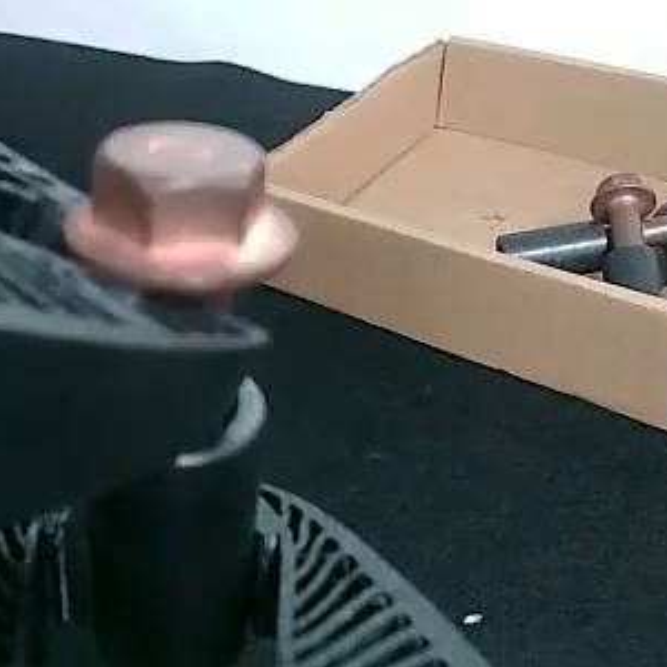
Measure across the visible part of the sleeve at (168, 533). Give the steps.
Actual size ~ 2.0 cm
Edges: (82, 529), (256, 539)
Size in the image = sqrt((256 - 82)**2 + (539 - 529)**2) = 174 px
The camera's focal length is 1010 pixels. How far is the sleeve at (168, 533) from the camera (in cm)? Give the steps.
Depth = focal length * actual size / size in the image = 1010 * 2.0 / 174 = 11.6 cm
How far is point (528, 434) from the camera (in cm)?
28.7
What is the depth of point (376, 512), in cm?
27.0
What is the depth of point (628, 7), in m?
0.413
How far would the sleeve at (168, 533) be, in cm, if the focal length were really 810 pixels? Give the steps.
Depth = focal length * actual size / size in the image = 810 * 2.0 / 174 = 9.3 cm
